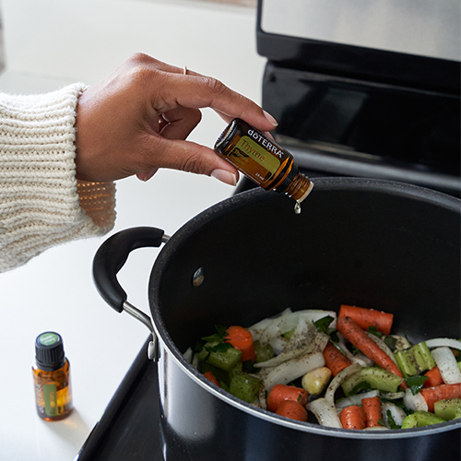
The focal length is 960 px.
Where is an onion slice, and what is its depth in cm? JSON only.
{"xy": [299, 344], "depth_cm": 72.5}
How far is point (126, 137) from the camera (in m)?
0.595
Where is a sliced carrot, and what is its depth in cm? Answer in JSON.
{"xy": [368, 346], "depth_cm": 71.3}
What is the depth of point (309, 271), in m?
0.753
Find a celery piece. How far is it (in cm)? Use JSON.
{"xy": [372, 380], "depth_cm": 69.2}
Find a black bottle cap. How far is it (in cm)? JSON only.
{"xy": [49, 351], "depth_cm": 63.1}
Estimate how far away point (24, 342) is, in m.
0.702
